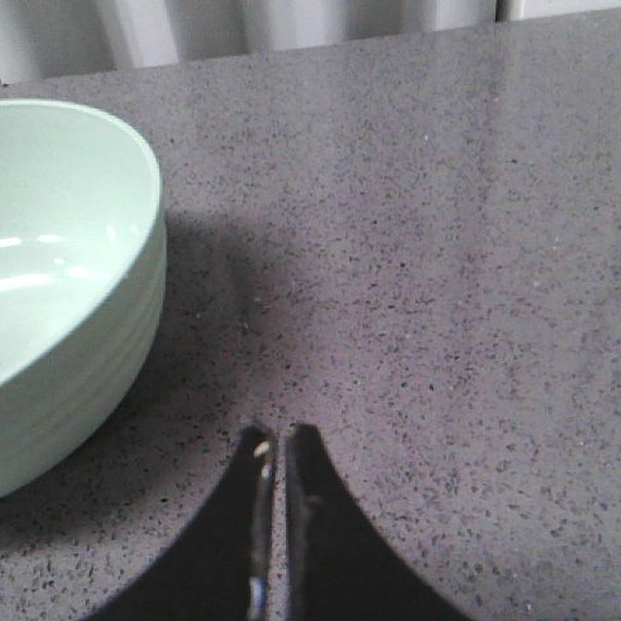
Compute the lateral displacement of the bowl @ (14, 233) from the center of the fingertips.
Estimate: 13.2cm to the left.

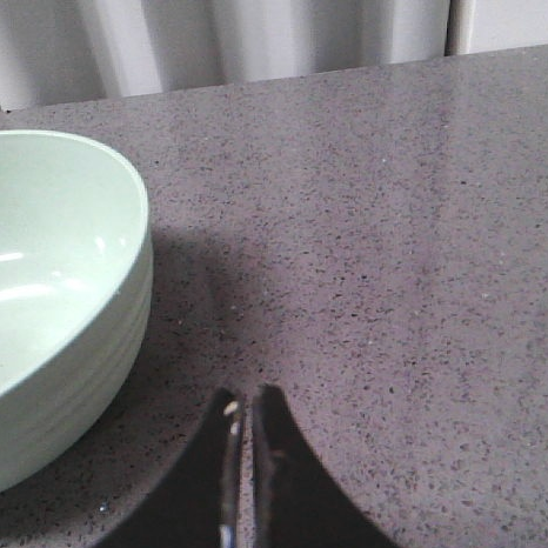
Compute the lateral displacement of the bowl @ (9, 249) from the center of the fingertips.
Estimate: 13.2cm to the left.

